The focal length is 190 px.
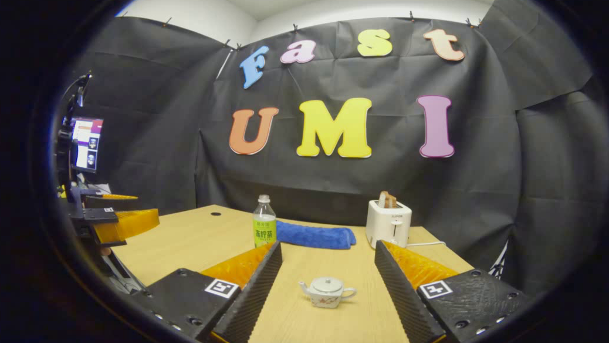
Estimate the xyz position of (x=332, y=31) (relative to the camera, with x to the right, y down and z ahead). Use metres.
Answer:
(0.140, -1.018, 0.886)

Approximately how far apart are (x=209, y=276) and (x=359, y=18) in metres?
1.495

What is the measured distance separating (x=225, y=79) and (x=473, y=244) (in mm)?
1852

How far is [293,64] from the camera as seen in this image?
3.170 ft

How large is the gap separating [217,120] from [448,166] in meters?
1.329

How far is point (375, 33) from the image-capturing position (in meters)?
0.771

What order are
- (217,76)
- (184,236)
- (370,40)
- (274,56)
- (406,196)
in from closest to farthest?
1. (184,236)
2. (406,196)
3. (370,40)
4. (274,56)
5. (217,76)

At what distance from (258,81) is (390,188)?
103.9cm

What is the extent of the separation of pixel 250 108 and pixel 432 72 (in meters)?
1.033

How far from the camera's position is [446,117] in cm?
59.5

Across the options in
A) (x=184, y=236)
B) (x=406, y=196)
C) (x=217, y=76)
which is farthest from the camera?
(x=217, y=76)

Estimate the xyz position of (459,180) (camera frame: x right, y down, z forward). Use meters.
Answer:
(0.636, 0.053, 0.591)

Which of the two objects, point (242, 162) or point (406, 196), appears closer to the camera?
point (406, 196)

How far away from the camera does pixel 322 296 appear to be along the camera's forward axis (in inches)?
10.75

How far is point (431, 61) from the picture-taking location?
63.2 cm

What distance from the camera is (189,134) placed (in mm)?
1075

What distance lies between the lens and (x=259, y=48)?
1095 millimetres

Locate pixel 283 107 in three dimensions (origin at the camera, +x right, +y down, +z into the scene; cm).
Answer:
(-12.0, -38.3, 95.7)

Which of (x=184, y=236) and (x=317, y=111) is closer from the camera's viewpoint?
(x=184, y=236)

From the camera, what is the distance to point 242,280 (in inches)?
3.62

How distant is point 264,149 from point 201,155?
51.5 cm

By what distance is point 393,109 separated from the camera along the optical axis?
72.4 centimetres

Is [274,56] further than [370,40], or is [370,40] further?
[274,56]
